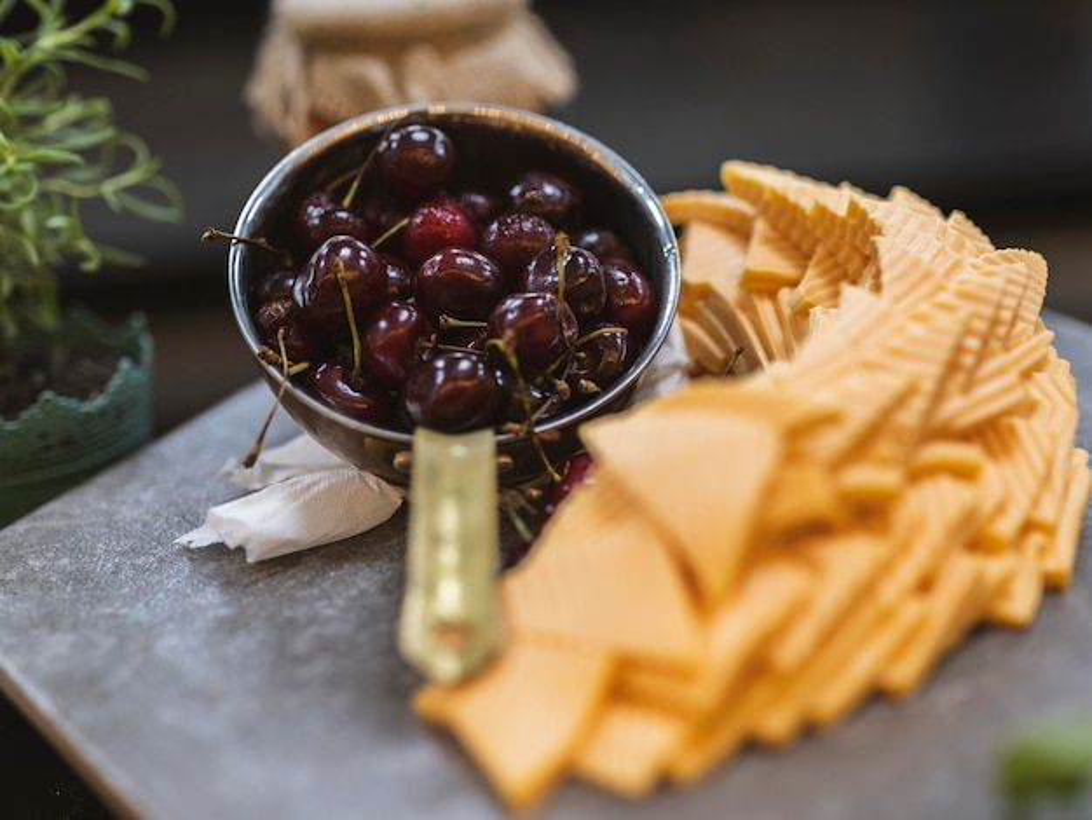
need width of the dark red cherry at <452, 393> 2.3cm
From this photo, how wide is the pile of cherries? 9.7cm
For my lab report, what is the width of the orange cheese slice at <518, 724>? 3.4cm
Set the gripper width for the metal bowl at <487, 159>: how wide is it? 10.3cm
